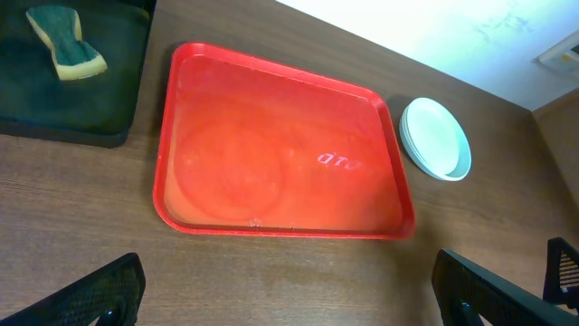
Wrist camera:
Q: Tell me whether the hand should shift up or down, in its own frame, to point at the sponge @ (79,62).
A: It's up.
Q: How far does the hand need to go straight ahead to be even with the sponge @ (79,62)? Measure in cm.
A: The sponge @ (79,62) is 29.8 centimetres ahead.
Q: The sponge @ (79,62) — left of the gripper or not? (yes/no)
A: yes
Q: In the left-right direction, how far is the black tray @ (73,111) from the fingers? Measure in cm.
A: Maybe 26.0 centimetres to the left.
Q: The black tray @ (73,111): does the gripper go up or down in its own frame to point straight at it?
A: It's down.
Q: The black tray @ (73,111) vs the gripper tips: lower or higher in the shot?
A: The black tray @ (73,111) is higher in the shot.
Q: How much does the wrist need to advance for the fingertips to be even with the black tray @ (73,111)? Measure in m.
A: Around 0.270 metres to go.
